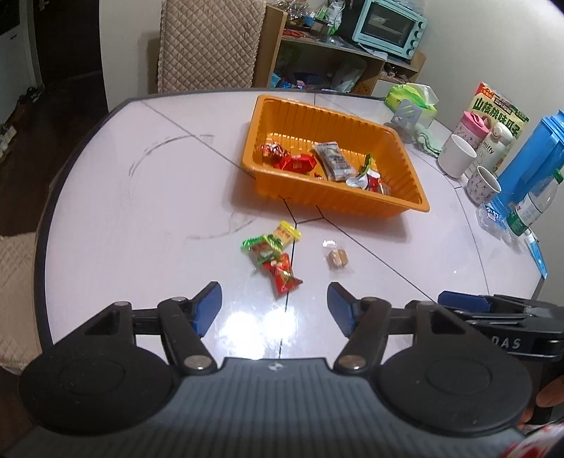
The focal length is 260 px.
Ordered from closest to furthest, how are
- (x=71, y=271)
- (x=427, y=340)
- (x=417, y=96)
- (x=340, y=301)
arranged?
(x=427, y=340) → (x=340, y=301) → (x=71, y=271) → (x=417, y=96)

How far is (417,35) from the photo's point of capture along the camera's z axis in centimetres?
102.2

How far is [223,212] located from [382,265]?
0.234 metres

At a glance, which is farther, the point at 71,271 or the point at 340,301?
the point at 71,271

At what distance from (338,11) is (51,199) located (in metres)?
1.394

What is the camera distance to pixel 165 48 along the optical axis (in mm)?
833

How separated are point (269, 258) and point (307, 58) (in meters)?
1.449

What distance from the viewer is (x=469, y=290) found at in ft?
1.147

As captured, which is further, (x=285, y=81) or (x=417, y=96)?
(x=285, y=81)

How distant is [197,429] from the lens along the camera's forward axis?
0.037 metres

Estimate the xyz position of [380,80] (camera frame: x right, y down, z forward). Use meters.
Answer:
(0.557, -0.753, 1.174)

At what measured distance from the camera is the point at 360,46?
1.022 metres

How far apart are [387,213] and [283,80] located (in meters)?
0.993

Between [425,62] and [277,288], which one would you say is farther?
[425,62]

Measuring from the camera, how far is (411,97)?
0.633 m

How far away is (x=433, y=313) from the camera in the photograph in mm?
81

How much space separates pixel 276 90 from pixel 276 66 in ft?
2.738

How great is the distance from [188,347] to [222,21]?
118.0 cm

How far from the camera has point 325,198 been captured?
0.364 meters

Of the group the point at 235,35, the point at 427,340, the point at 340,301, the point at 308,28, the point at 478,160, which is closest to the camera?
the point at 427,340

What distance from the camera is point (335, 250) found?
0.327m

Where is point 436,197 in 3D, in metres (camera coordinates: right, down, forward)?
(0.341, -0.053, 0.482)

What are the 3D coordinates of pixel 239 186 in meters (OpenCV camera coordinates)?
(-0.053, -0.052, 0.379)
